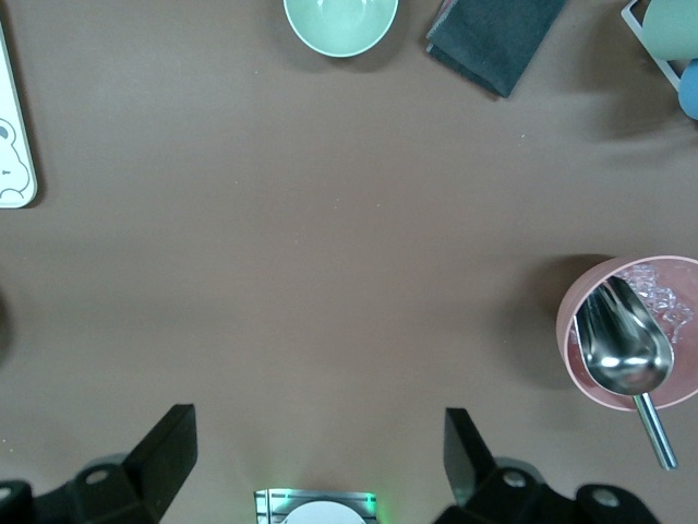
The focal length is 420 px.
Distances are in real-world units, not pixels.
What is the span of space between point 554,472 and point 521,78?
22.52 inches

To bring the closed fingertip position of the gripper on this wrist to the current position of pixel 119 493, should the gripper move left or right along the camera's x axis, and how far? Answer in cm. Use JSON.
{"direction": "left", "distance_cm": 4.5}

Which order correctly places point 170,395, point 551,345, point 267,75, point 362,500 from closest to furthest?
point 267,75, point 551,345, point 170,395, point 362,500

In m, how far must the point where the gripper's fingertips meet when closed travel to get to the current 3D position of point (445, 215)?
0.420

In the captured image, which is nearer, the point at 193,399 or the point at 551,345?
the point at 551,345

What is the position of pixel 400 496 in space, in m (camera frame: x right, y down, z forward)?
(0.078, 0.369, 0.667)

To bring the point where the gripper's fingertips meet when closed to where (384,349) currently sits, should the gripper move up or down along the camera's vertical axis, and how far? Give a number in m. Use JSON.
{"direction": "down", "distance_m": 0.062}

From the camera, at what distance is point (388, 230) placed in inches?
21.73

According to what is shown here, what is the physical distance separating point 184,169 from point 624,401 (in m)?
0.631

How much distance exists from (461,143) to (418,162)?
57mm

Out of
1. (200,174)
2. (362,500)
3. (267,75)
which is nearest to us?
(267,75)

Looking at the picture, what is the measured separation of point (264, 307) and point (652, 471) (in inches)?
25.07

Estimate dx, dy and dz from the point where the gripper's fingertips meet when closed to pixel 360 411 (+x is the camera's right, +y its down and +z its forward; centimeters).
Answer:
(2.4, 15.9, 46.3)

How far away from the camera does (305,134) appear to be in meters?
0.523

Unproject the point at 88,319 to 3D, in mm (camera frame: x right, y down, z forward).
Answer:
(-378, 80, 602)

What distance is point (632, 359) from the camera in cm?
50.4

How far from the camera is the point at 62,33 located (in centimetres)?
50.0

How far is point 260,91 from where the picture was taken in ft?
1.675

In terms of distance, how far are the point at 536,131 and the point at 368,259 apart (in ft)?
0.855

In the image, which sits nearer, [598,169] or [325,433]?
[598,169]

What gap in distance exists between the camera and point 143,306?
59.3 centimetres

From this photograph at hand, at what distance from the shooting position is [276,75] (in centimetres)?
50.5

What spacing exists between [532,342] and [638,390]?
0.133m

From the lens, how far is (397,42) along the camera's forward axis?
49.0 centimetres

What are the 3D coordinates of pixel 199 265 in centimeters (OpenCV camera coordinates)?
(-20.8, 0.3, 57.4)

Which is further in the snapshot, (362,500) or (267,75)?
(362,500)

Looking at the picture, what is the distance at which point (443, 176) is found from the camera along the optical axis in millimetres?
530
